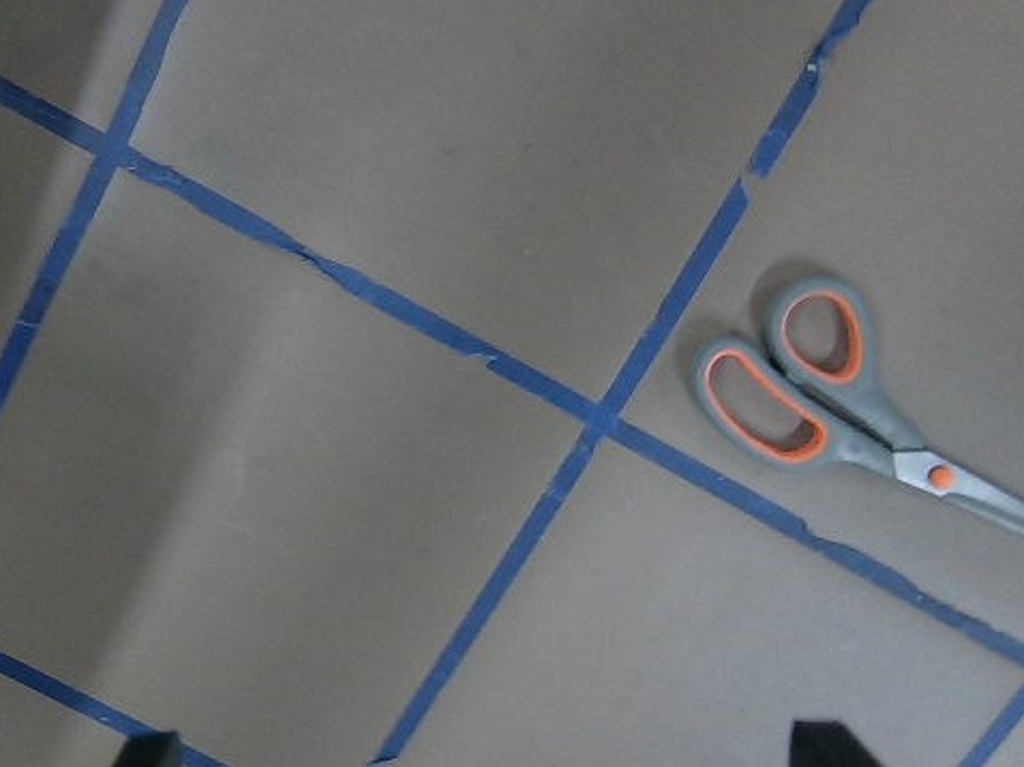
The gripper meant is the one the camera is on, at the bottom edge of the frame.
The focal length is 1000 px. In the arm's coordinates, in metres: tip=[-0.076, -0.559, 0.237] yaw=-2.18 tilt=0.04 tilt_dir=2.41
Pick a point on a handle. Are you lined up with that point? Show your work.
Handle: pixel (821, 440)
Where the gripper would land: (438, 447)
Offset right in the picture: about 0.151 m
Offset up in the picture: about 0.000 m
Picture right, in the arm's axes = (cos(yaw), sin(yaw)) = (cos(-2.18), sin(-2.18)) = (-0.572, -0.820)
Picture up, in the arm's axes = (-sin(yaw), cos(yaw)) = (0.820, -0.572)
Move = offset right * picture right + offset up * picture up = 0.151 * (-0.572, -0.820) + 0.000 * (0.820, -0.572) = (-0.086, -0.124) m
Goal = tip + move = (-0.076, -0.559) + (-0.086, -0.124) = (-0.162, -0.683) m
Length of the move = sqrt((-0.086)^2 + (-0.124)^2) = 0.151 m
Lined up (within 0.02 m)? 0.151 >= 0.02, so no
